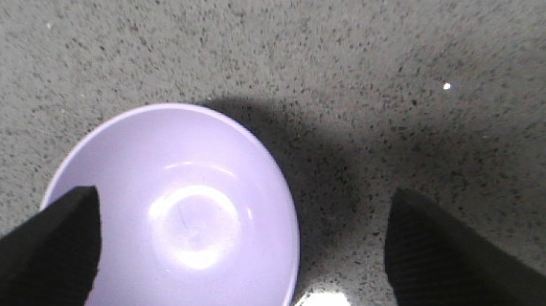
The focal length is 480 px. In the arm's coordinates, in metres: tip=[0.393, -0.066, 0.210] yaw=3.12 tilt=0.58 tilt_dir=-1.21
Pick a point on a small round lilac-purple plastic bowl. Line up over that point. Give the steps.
Small round lilac-purple plastic bowl: pixel (200, 258)
Where the gripper would land: (291, 208)
Gap right in the image ~ -0.054 m
Gap up in the image ~ -0.029 m
Image right, in the arm's axes = (cos(yaw), sin(yaw)) = (cos(3.12), sin(3.12)) = (-1.000, 0.022)
Image up, in the arm's axes = (-sin(yaw), cos(yaw)) = (-0.022, -1.000)
Move = gap right * image right + gap up * image up = -0.054 * (-1.000, 0.022) + (-0.029) * (-0.022, -1.000) = (0.055, 0.028) m
Target = tip + move = (0.393, -0.066) + (0.055, 0.028) = (0.448, -0.038) m
Length of the move = sqrt(0.055**2 + 0.028**2) = 0.062 m
Lined up before the move (within 0.02 m)? 0.062 >= 0.02, so no
